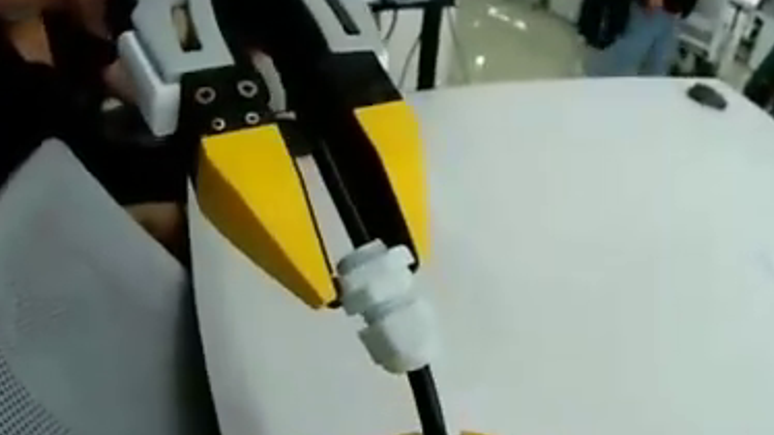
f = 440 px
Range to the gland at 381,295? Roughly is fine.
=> 4 inches.
